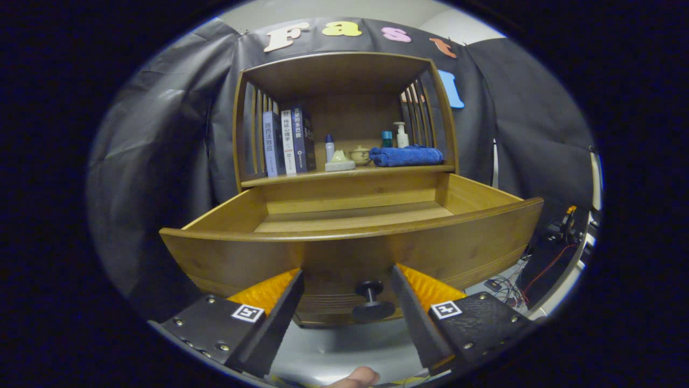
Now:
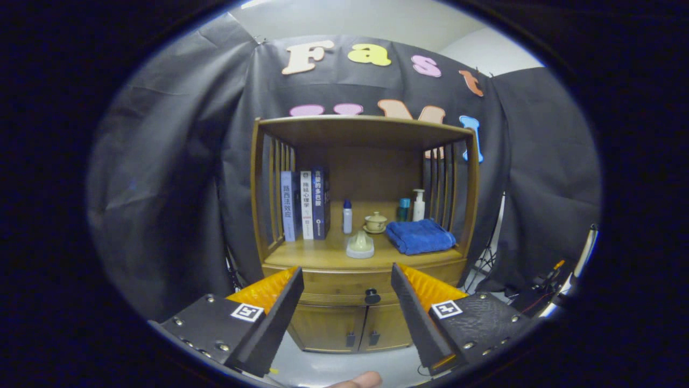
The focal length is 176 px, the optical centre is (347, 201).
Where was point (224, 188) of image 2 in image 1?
[213, 146]
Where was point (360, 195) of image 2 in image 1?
[343, 135]
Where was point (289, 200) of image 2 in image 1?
[271, 135]
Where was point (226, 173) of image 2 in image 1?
[215, 133]
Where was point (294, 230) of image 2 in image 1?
[276, 164]
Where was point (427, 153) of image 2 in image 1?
[403, 95]
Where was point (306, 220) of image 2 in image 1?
[288, 153]
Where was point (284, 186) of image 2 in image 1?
[265, 123]
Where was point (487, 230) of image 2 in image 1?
[483, 176]
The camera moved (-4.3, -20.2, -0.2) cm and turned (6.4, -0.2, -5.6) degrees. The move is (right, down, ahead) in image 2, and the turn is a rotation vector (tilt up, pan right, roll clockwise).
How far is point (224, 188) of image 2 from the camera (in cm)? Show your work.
In image 1: (213, 146)
Lens distortion: too large to triangulate
Depth ~ 60.0 cm
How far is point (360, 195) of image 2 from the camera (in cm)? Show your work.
In image 1: (343, 135)
Lens distortion: too large to triangulate
Depth ~ 71.2 cm
